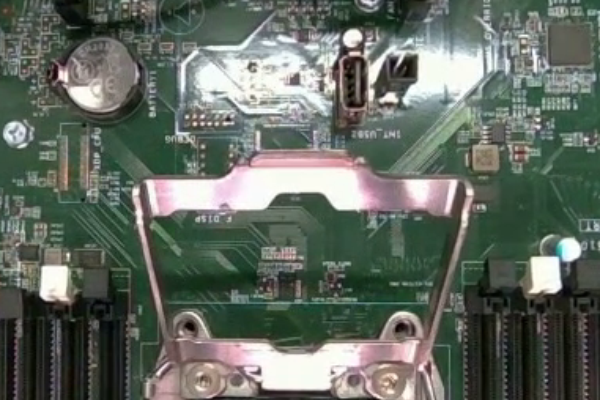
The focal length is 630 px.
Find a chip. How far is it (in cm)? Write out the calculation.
Position in the image: (570, 40)
Edges: (547, 45), (592, 45)
Span in pixels = 592 - 547 = 45 px
Physical span ≈ 1.2 cm
Distance from the camera = focal length · physical span / span in pixels = 630 · 1.2 / 45 = 16.8 cm
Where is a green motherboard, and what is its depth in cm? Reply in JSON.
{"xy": [588, 101], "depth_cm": 16.2}
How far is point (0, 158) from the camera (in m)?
0.17
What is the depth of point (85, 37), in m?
0.17
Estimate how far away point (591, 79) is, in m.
0.16
